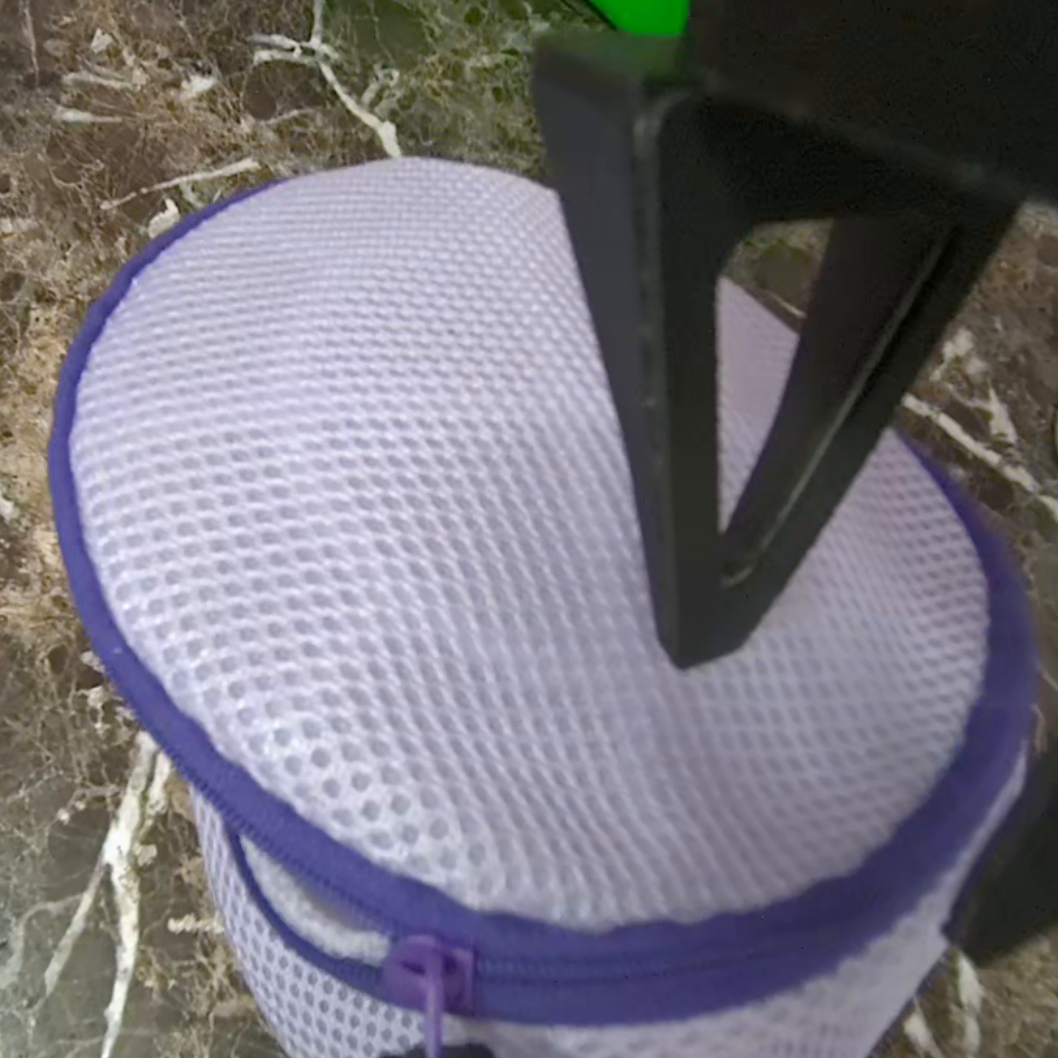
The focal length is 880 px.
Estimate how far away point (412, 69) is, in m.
0.332
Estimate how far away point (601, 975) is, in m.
0.100
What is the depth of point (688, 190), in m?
0.084
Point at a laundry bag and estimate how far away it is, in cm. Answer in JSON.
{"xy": [600, 851], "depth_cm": 10.5}
